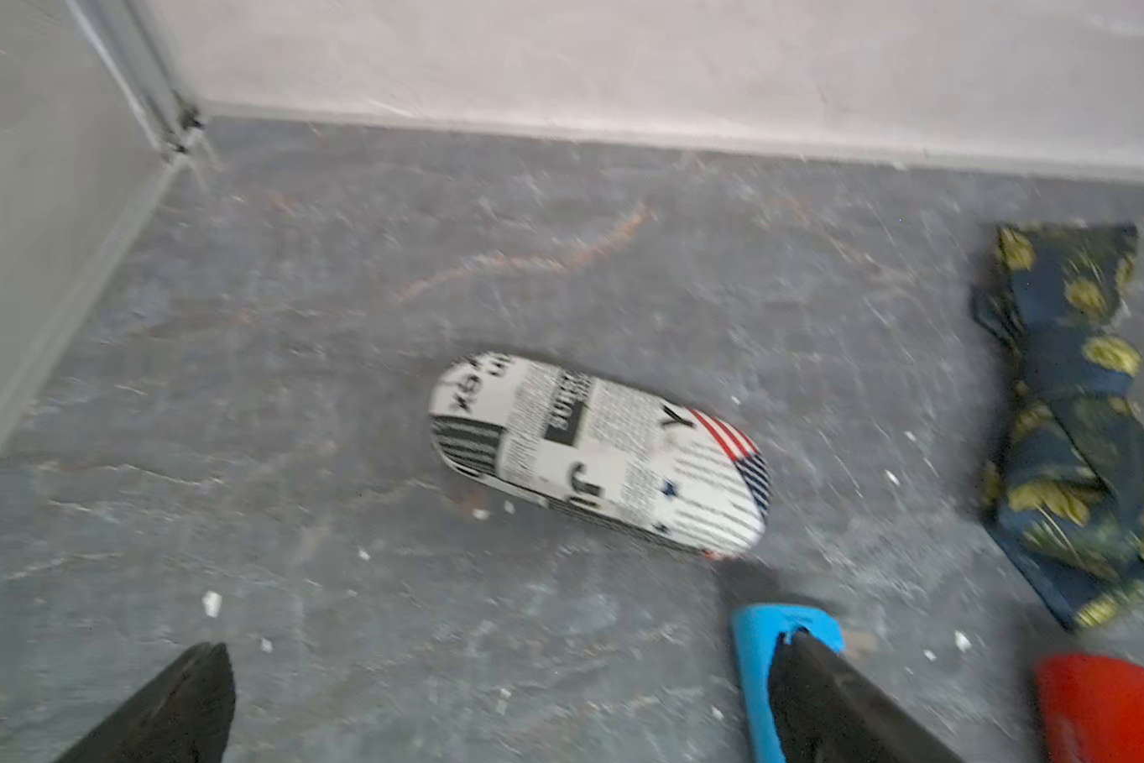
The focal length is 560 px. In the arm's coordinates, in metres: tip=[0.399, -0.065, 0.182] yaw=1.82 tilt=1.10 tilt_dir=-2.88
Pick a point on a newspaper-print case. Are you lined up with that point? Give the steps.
Newspaper-print case: pixel (579, 443)
Where the gripper would land if lowered vertically: (511, 747)
Offset right in the picture ~ 0.033 m
Offset up in the picture ~ 0.105 m
Picture right, in the arm's axes = (cos(yaw), sin(yaw)) = (cos(1.82), sin(1.82)) = (-0.247, 0.969)
Picture up, in the arm's axes = (-sin(yaw), cos(yaw)) = (-0.969, -0.247)
Move = offset right * picture right + offset up * picture up = 0.033 * (-0.247, 0.969) + 0.105 * (-0.969, -0.247) = (-0.110, 0.006) m
Target = tip + move = (0.399, -0.065) + (-0.110, 0.006) = (0.289, -0.059) m
Length of the move = sqrt((-0.110)**2 + 0.006**2) = 0.110 m
Lined up (within 0.02 m)? 0.110 >= 0.02, so no
